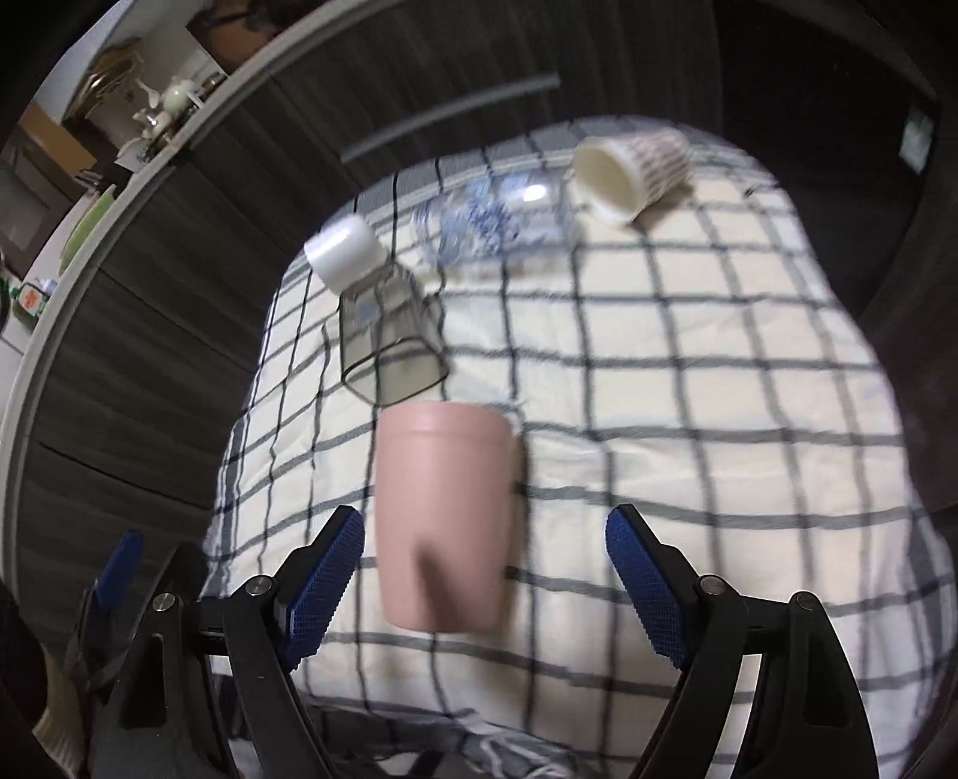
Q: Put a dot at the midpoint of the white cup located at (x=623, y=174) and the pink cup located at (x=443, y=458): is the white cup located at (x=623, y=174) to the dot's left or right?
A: right
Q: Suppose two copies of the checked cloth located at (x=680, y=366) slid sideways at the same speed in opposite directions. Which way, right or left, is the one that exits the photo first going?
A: right
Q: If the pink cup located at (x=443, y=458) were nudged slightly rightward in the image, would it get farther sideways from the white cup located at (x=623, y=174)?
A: no
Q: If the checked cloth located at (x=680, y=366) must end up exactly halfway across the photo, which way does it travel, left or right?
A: left
